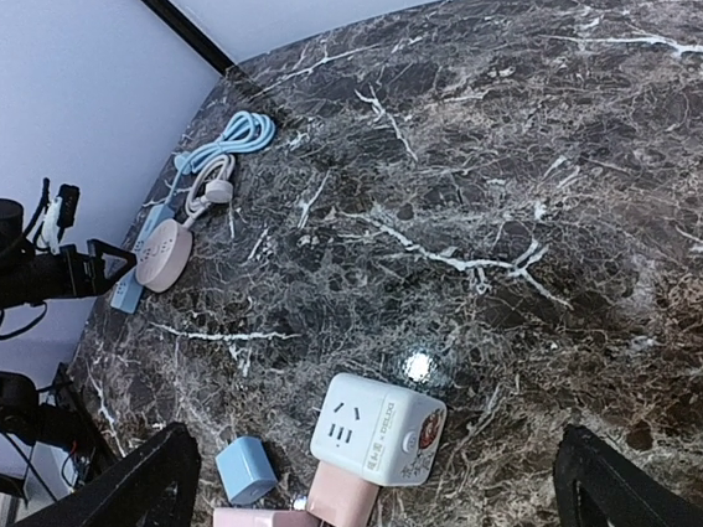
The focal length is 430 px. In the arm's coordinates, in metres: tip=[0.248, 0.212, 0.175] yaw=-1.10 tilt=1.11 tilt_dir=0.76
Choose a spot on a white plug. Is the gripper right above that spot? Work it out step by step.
White plug: at (378, 429)
Spot straight below the gripper: (524, 466)
Gap right in the picture ≈ -0.065 m
Gap up in the picture ≈ 0.025 m
Picture right, in the arm's axes = (cos(yaw), sin(yaw)) = (cos(-1.10), sin(-1.10)) = (0.454, -0.891)
Picture up, in the arm's axes = (-sin(yaw), cos(yaw)) = (0.891, 0.454)
Move = gap right · picture right + gap up · picture up = -0.065 · (0.454, -0.891) + 0.025 · (0.891, 0.454) = (-0.007, 0.069) m
Target = tip + move = (0.248, 0.212) + (-0.007, 0.069) = (0.241, 0.281) m
Length of the move = √((-0.007)² + 0.069²) = 0.069 m
Lined up (within 0.02 m)? 0.069 ≥ 0.02, so no
